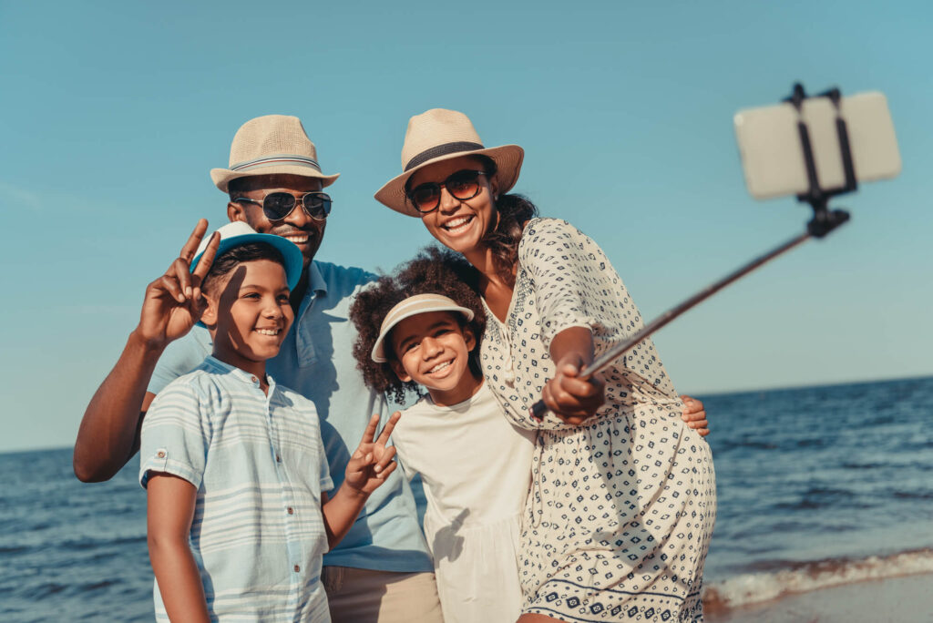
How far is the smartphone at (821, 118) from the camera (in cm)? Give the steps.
Edge pixels: (740, 157), (894, 128)
Physical size across the line of sight ~ 32.6 cm
Size in the image = sqrt((894 - 740)**2 + (157 - 128)**2) = 157 px
Focal length ~ 790 px
Depth = focal length * physical size / size in the image = 790 * 32.6 / 157 = 164.0 cm
